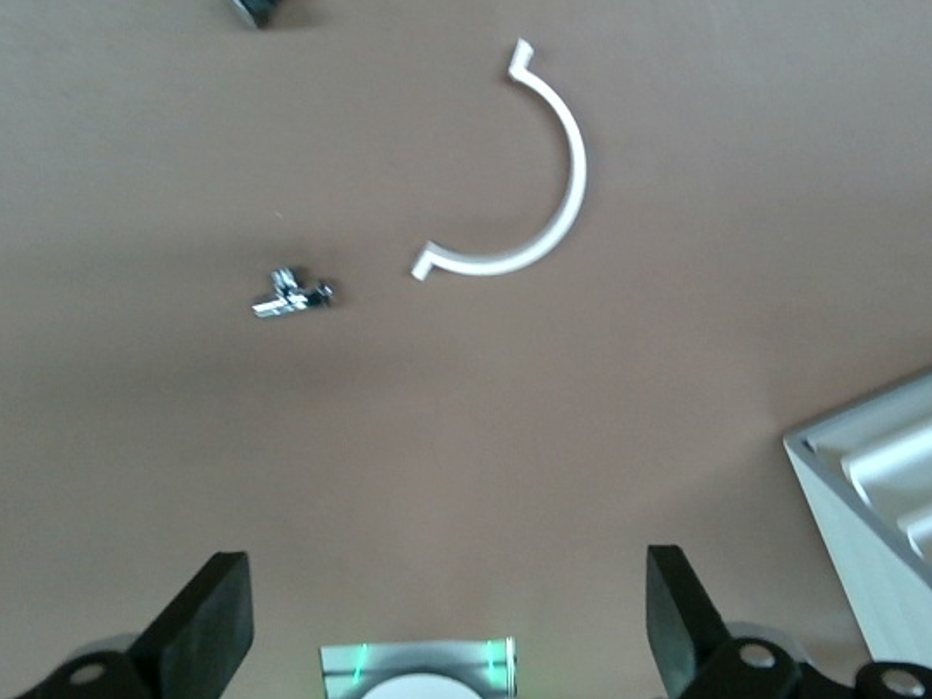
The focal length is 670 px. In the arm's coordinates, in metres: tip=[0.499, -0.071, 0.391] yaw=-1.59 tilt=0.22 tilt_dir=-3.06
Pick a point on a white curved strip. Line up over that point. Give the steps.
White curved strip: at (433, 258)
Where the gripper would land: (469, 239)
Gap right in the image ≈ -0.029 m
Gap up in the image ≈ -0.012 m
Image right, in the arm's axes = (cos(yaw), sin(yaw)) = (cos(-1.59), sin(-1.59)) = (-0.019, -1.000)
Image up, in the arm's axes = (-sin(yaw), cos(yaw)) = (1.000, -0.019)
Move = gap right × image right + gap up × image up = -0.029 × (-0.019, -1.000) + (-0.012) × (1.000, -0.019) = (-0.011, 0.029) m
Target = tip + move = (0.499, -0.071) + (-0.011, 0.029) = (0.488, -0.042) m
Length of the move = √((-0.011)² + 0.029²) = 0.031 m
Lined up before the move (within 0.02 m)? 0.031 ≥ 0.02, so no
